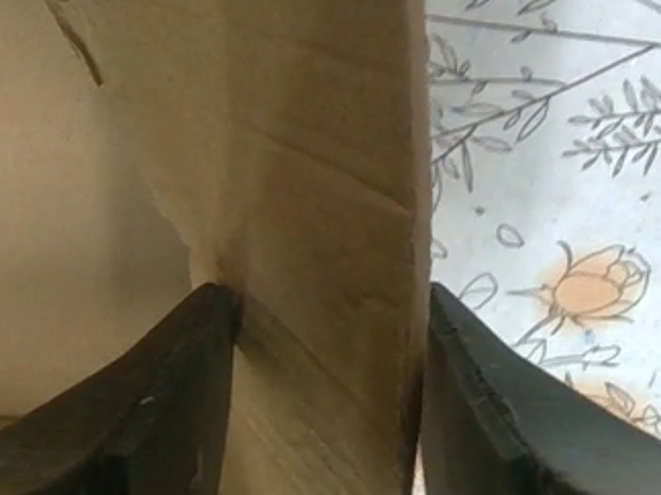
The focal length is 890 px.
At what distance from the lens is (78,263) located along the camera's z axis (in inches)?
6.94

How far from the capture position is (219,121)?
0.134 metres

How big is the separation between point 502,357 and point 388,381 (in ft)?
0.063

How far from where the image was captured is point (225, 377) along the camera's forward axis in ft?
0.442

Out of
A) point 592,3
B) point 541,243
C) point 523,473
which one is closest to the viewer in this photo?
point 523,473

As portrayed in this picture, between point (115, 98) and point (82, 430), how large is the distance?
0.087 metres

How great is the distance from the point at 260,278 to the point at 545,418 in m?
0.062

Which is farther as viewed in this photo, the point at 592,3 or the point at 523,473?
the point at 592,3

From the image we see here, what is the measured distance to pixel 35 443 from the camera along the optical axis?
0.083 m

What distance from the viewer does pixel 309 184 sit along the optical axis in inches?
4.72

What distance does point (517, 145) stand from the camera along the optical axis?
0.164 meters

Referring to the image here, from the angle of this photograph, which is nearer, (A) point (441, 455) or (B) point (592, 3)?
(A) point (441, 455)

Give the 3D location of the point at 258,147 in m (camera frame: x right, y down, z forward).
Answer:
(-0.010, -0.015, 0.127)

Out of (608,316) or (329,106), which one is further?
(608,316)

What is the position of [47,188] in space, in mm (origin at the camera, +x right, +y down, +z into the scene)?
(-54, -11, 169)

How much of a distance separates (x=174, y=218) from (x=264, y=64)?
5.4 centimetres

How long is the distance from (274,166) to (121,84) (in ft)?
0.146

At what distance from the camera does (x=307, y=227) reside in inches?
4.89

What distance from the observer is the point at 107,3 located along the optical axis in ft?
0.470

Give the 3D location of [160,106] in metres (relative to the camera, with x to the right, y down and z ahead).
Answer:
(-0.029, -0.024, 0.147)

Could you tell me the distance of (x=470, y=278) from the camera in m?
0.178

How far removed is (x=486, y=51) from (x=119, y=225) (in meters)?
0.077

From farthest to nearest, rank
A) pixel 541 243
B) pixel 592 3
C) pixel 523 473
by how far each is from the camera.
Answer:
pixel 541 243 > pixel 592 3 > pixel 523 473
